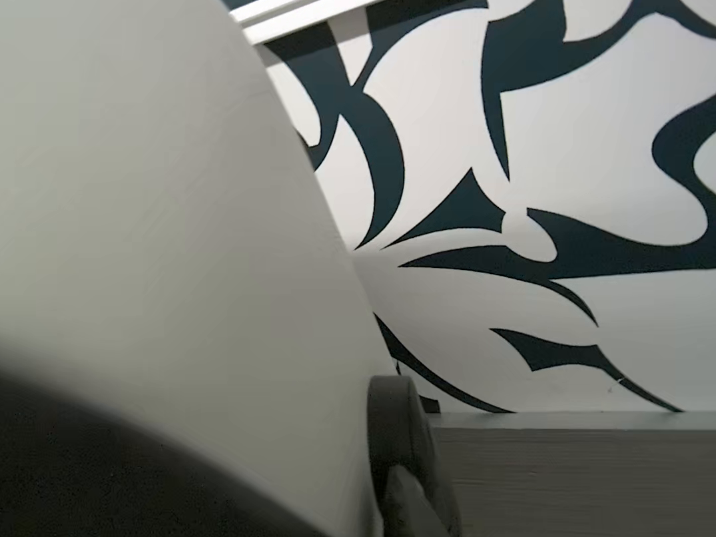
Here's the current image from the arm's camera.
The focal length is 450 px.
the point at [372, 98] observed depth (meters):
0.400
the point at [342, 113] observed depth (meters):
0.412
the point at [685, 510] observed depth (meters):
0.387
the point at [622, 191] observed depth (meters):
0.403
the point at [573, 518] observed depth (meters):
0.396
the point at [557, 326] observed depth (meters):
0.469
